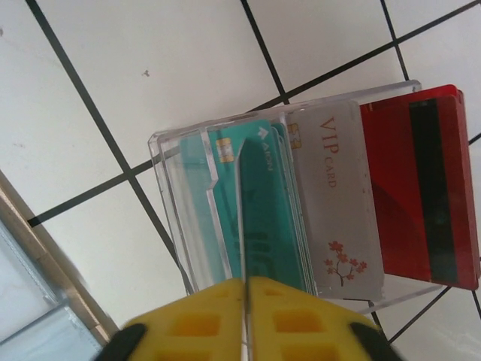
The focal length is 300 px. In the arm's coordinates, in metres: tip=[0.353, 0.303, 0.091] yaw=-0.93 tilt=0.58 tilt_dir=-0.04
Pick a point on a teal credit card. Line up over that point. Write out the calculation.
Teal credit card: at (273, 256)
Going straight down, the gripper lands at: (202, 253)
Error right in the image ≈ 0.024 m
Error up in the image ≈ 0.003 m
Image right, in the arm's axes = (cos(yaw), sin(yaw)) = (cos(-0.93), sin(-0.93)) = (0.598, -0.802)
Image up, in the arm's axes = (-sin(yaw), cos(yaw)) = (0.802, 0.598)
Move = error right * image right + error up * image up = 0.024 * (0.598, -0.802) + 0.003 * (0.802, 0.598) = (0.017, -0.017) m
New position = tip + move = (0.353, 0.303) + (0.017, -0.017) = (0.370, 0.286) m
Length of the move = sqrt(0.017^2 + (-0.017)^2) = 0.024 m
Lined up before the move (within 0.02 m)? 0.024 >= 0.02, so no
